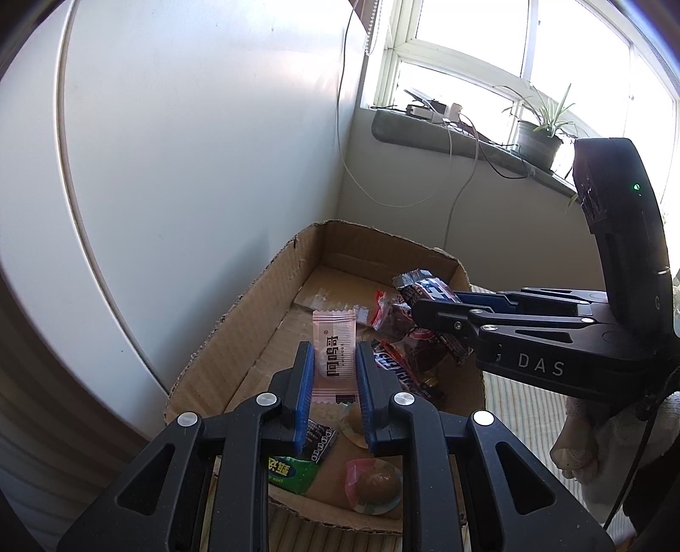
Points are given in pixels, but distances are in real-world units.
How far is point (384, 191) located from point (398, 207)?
5.5 centimetres

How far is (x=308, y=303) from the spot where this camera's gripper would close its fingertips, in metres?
0.130

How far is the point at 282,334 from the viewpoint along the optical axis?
228 mm

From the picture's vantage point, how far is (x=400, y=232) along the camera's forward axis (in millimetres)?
673

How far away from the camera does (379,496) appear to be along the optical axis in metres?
0.120

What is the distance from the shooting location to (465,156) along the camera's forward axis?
51.8 centimetres

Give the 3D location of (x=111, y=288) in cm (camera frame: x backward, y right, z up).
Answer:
(-9.3, -10.8, -0.3)

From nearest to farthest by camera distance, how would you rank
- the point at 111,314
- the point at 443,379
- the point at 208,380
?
1. the point at 111,314
2. the point at 208,380
3. the point at 443,379

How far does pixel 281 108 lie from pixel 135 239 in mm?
188

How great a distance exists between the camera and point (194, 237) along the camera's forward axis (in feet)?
0.510

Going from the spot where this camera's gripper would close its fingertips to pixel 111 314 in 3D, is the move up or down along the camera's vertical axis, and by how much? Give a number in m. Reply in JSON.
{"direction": "up", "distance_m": 0.019}

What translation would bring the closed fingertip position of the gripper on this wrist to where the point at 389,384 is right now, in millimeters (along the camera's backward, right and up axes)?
(42, 20, -2)

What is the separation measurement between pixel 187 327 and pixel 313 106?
298mm

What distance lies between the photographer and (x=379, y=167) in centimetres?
59.5

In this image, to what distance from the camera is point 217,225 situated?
0.591ft

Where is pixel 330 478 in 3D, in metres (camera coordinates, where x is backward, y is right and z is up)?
(-0.135, -0.002, -0.128)

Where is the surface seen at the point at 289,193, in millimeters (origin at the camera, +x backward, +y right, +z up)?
(-311, -57, 110)

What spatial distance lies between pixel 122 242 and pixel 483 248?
0.741m

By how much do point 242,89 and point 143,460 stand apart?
0.696 ft

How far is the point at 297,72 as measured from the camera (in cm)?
20.6

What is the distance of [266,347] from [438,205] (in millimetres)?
564

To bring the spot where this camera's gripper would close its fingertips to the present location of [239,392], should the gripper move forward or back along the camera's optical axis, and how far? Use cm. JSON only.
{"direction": "forward", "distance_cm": 4.3}

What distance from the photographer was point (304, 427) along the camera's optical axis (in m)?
0.075

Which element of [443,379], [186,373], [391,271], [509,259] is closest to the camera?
[186,373]

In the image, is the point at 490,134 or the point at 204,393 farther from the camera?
the point at 490,134

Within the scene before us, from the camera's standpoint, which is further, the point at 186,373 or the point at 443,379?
the point at 443,379

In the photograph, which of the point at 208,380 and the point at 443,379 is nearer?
the point at 208,380
